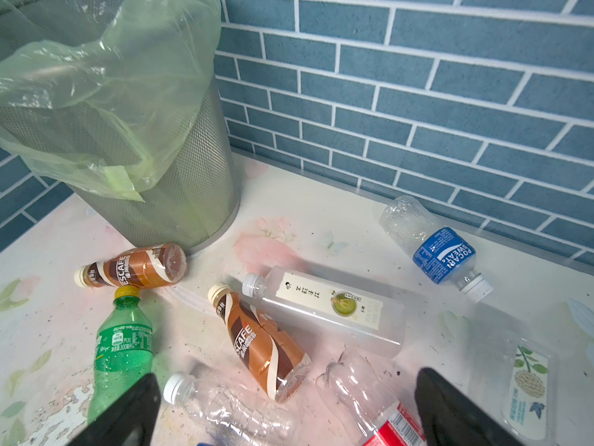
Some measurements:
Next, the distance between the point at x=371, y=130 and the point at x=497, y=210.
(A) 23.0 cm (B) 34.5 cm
A
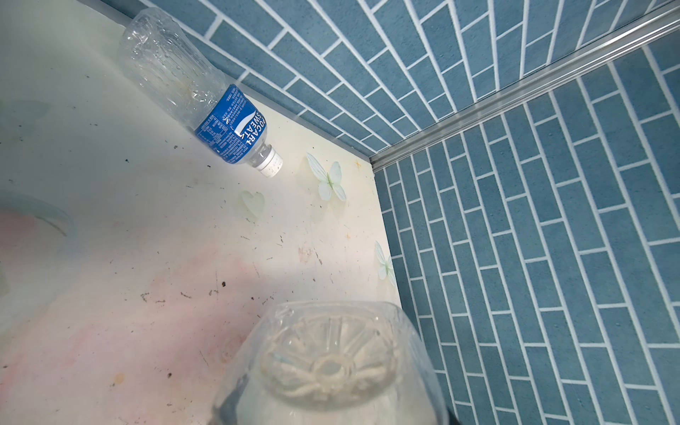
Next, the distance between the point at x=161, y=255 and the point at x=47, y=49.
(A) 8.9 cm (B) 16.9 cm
B
